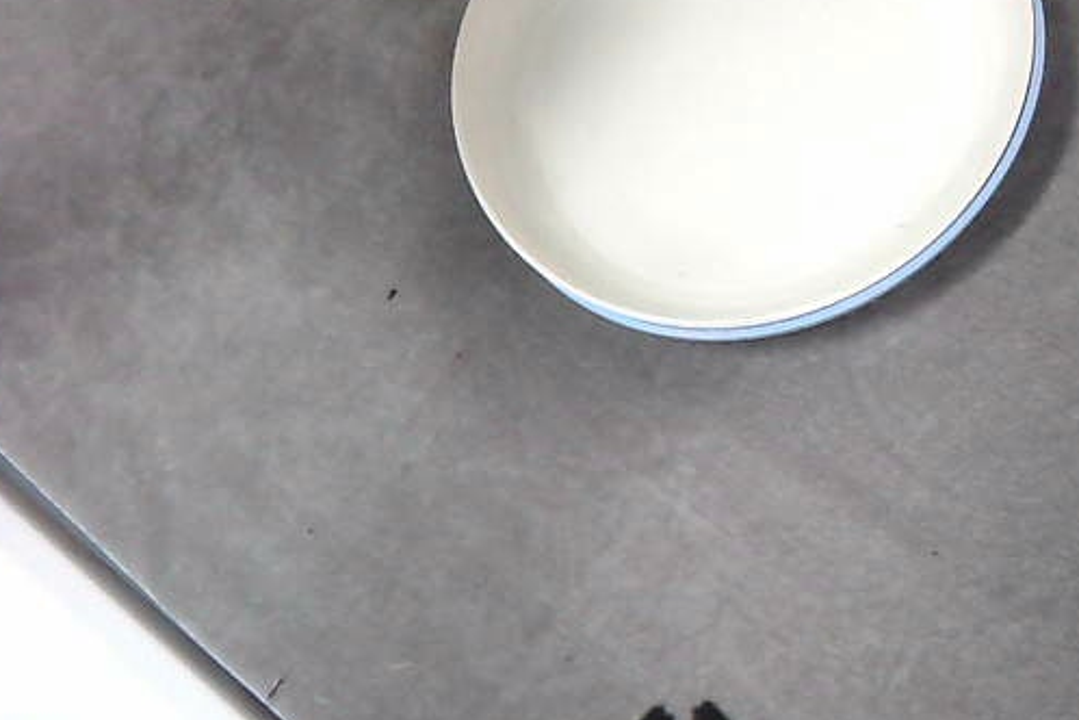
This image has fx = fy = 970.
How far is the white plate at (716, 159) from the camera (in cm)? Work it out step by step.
Real size ~ 18.9 cm
Opposite edges: (464, 162), (1008, 162)
Size in pixels = 1008 - 464 = 544 px
Distance from the camera = focal length * real size / size in pixels = 970 * 18.9 / 544 = 33.7 cm
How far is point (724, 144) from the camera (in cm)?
36.2
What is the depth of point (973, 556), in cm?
30.8
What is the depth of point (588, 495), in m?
0.349
